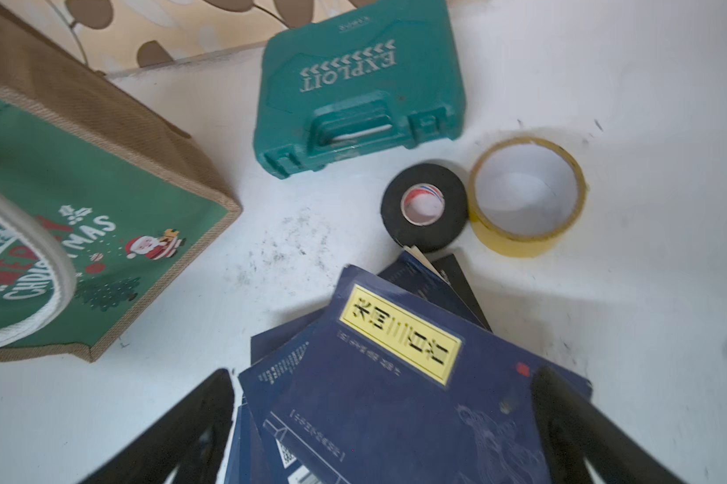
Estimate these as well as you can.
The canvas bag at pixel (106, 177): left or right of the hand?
left
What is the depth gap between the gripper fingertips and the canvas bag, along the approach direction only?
195 mm
